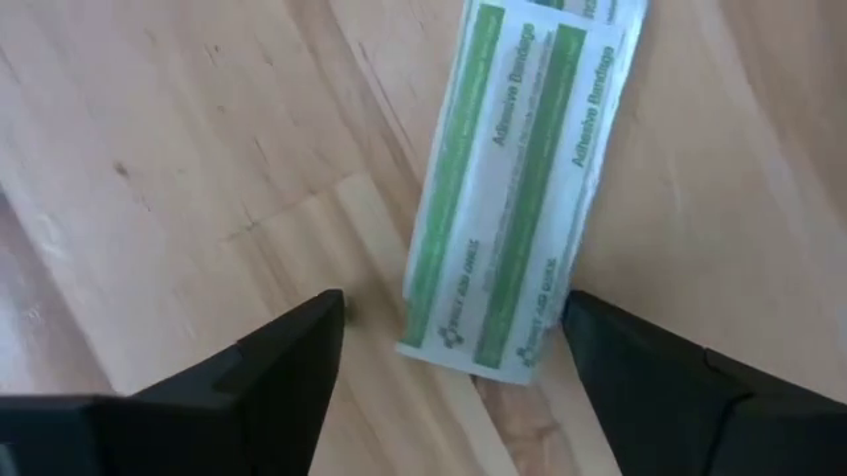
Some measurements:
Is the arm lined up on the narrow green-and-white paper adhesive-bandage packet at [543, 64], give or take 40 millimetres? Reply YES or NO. NO
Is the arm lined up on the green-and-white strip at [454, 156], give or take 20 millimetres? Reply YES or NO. NO
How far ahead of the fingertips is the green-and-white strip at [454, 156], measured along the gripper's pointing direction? Roughly 8 millimetres
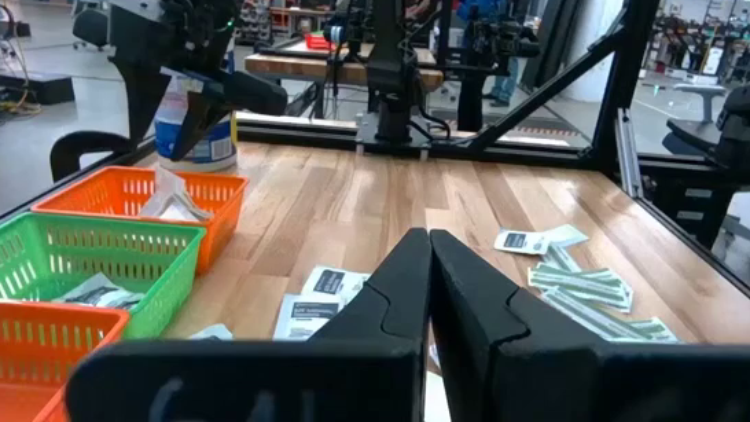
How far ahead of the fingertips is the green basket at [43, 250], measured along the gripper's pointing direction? Roughly 226 millimetres
